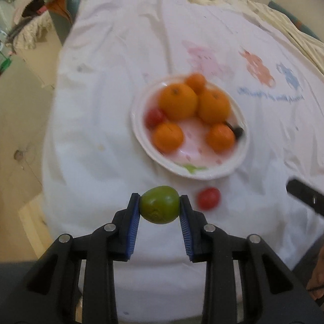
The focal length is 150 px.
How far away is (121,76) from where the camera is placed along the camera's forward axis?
9.86 inches

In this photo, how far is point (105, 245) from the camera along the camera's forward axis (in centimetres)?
6.1

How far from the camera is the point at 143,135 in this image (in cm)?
21.9

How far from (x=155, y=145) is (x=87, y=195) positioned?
12.1 centimetres

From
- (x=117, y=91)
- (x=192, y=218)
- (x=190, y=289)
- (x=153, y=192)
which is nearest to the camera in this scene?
(x=192, y=218)

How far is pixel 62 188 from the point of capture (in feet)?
0.608

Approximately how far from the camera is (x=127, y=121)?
0.752ft

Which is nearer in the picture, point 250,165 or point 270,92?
point 250,165

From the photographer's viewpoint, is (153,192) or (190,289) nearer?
(153,192)

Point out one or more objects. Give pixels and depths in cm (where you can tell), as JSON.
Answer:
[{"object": "loose red tomato", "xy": [208, 198], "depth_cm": 20.1}, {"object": "dark fruit", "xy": [237, 131], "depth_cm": 22.8}, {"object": "white plate", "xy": [239, 163]}, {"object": "green tomato", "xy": [160, 208], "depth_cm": 10.5}, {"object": "small red tomato", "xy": [154, 117], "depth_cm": 22.1}]

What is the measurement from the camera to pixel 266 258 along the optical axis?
0.162ft

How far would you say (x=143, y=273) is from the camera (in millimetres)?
168

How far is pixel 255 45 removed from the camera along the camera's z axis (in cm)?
34.6

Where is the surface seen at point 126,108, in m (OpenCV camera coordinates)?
(-0.058, -0.087, 0.236)

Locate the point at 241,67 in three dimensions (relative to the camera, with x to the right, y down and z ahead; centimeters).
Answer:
(20.7, -24.3, 30.1)

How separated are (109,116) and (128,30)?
0.987 ft

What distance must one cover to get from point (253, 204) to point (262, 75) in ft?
1.133

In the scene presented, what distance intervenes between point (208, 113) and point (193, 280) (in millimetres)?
255
